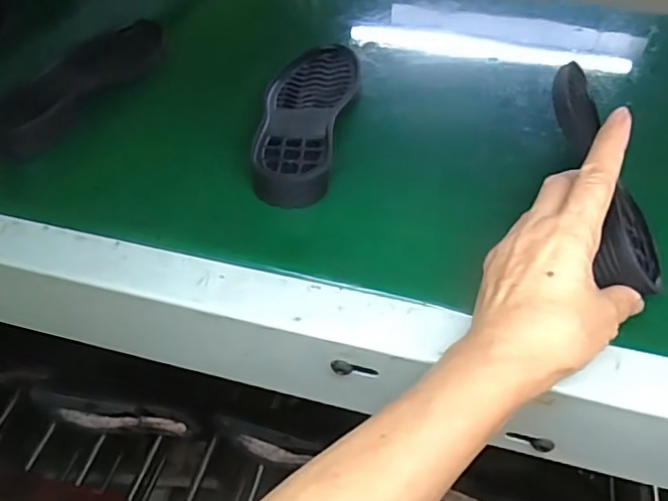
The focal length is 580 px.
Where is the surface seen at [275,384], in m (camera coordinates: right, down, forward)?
(-0.039, 0.088, 0.385)

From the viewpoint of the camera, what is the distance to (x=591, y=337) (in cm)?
29.4

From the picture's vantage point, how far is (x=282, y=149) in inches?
17.17

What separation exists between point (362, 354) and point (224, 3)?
2.200 ft

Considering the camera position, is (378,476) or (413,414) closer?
(378,476)

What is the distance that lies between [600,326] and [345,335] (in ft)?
0.450

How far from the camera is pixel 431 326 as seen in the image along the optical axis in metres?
0.348

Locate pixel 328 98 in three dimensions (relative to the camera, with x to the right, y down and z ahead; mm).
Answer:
(-5, -136, 520)

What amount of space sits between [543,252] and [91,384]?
1.945 ft

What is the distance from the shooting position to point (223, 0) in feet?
2.757

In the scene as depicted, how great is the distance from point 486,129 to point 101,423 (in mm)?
527

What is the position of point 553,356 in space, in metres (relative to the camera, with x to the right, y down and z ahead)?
(0.107, 0.051, 0.283)

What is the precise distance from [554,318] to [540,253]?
3.7 centimetres

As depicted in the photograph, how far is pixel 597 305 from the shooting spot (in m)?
0.301

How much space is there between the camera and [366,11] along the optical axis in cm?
92.0

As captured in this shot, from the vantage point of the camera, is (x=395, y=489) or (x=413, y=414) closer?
(x=395, y=489)

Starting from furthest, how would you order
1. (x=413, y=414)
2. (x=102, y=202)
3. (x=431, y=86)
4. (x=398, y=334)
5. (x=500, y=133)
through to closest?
(x=102, y=202)
(x=431, y=86)
(x=500, y=133)
(x=398, y=334)
(x=413, y=414)

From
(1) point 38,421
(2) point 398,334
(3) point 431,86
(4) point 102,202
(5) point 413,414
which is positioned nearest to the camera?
(5) point 413,414

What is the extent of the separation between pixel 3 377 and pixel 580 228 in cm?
66.4

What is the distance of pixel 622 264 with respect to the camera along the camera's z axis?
0.339 meters

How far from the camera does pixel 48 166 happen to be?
527 millimetres

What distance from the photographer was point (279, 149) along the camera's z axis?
0.436 metres
